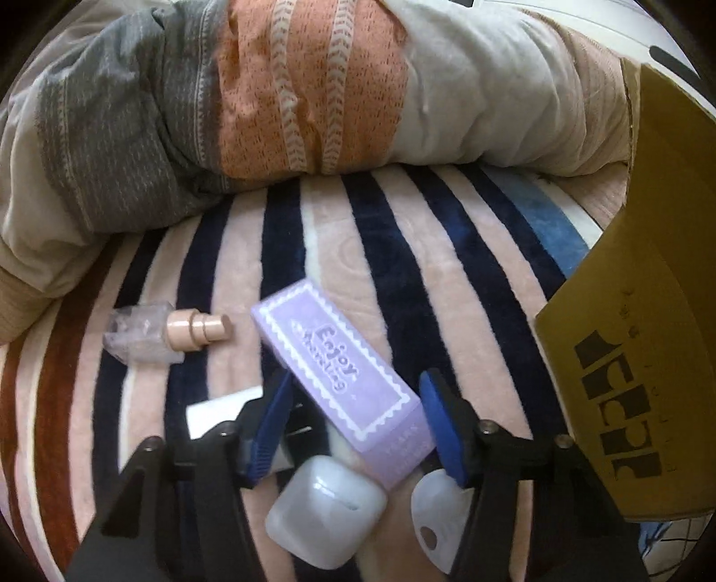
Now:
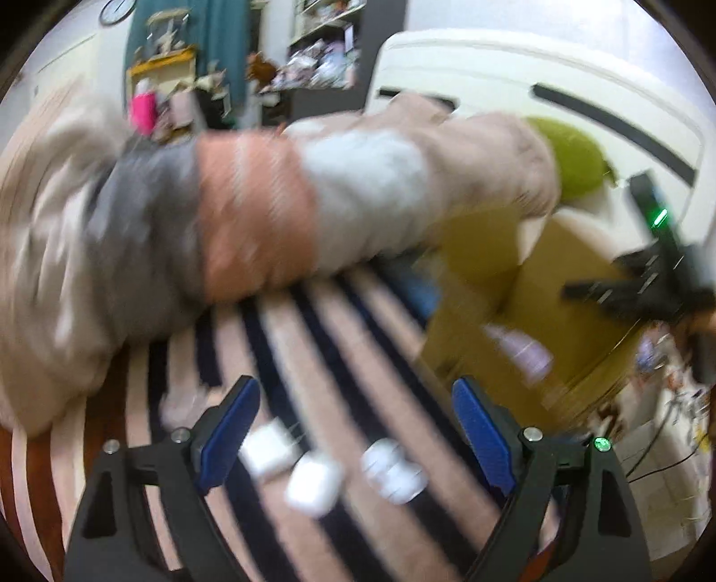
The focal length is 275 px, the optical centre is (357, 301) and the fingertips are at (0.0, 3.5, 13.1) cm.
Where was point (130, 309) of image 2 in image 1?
[97, 181]
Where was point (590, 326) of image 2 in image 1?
out of view
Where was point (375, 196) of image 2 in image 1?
[497, 56]
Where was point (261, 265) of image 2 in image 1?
[304, 130]
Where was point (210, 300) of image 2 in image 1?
[223, 178]
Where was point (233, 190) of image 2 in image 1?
[272, 15]
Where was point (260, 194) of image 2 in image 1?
[312, 18]
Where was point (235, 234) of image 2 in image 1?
[265, 77]
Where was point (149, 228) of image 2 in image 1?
[140, 72]
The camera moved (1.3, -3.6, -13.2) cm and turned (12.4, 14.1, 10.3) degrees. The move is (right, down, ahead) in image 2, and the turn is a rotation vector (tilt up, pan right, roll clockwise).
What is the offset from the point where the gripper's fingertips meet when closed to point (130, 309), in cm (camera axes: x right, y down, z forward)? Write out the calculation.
Match in image 1: (97, 181)
Lens distortion: too large to triangulate
Depth by eye ≈ 20.8 cm
Right of the camera ≈ -23.0 cm
Down from the camera ≈ 0.7 cm
From the fingertips = (right, down, depth) − fingertips = (-23.0, 0.7, 20.8) − (0.0, 3.5, 13.1) = (-23.0, -2.8, 7.7) cm
Between the fingers? no
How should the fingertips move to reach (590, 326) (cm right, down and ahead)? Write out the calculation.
Match in image 1: out of view, so can't triangulate
Depth by eye ≈ 21.4 cm
Right of the camera ≈ 24.8 cm
Down from the camera ≈ 2.6 cm
From the fingertips = (right, down, depth) − fingertips = (24.8, 2.6, 21.4) − (0.0, 3.5, 13.1) = (24.8, -0.9, 8.3) cm
Between the fingers? no
